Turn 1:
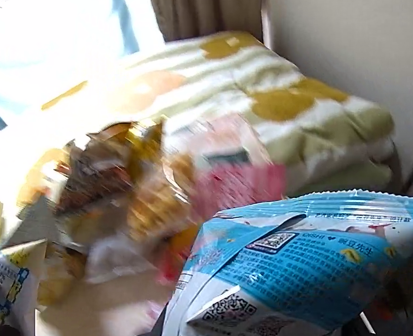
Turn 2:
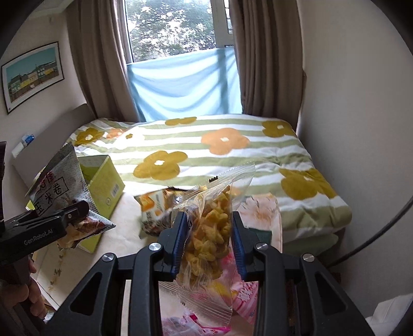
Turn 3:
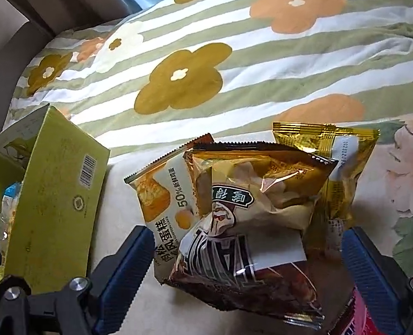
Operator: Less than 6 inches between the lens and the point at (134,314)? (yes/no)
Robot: no
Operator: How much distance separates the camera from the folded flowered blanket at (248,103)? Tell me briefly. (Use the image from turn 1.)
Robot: 23.9 inches from the camera.
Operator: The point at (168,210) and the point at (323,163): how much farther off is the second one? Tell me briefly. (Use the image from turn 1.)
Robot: The point at (323,163) is 10.0 inches farther back.
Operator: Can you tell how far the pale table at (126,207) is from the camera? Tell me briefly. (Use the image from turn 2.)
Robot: 13.5 inches, roughly.
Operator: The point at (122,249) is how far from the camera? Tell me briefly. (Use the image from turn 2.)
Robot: I'd say 10.4 inches.
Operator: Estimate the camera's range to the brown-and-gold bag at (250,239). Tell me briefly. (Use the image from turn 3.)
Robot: Close to 4.7 inches.
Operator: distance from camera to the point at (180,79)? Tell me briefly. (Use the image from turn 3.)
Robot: About 23.1 inches from the camera.
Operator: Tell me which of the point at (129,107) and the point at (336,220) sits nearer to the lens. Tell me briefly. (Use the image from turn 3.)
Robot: The point at (336,220) is nearer the lens.
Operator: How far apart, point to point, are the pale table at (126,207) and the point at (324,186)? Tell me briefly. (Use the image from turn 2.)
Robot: Roughly 24.3 inches.
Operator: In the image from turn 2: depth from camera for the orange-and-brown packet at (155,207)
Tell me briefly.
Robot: Around 11.2 inches.
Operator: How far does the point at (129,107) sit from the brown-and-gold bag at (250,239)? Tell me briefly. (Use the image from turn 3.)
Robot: My estimate is 23.1 inches.
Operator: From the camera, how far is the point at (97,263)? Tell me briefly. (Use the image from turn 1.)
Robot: Approximately 9.6 inches.
